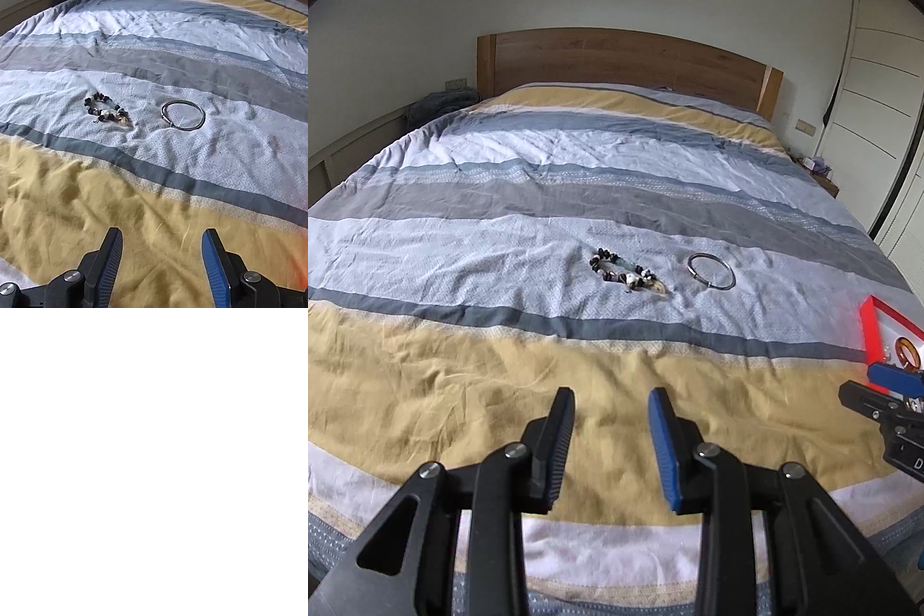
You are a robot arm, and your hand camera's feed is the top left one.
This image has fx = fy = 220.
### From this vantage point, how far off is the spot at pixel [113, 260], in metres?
About 0.093 metres.

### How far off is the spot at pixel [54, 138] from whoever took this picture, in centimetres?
I'd estimate 31.7 centimetres.

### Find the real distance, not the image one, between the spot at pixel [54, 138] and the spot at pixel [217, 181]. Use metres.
Roughly 0.241 metres.

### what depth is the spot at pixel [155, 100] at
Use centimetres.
Around 37.1 centimetres.

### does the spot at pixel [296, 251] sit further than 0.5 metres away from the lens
Nope

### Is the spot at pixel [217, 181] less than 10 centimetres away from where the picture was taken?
Nope

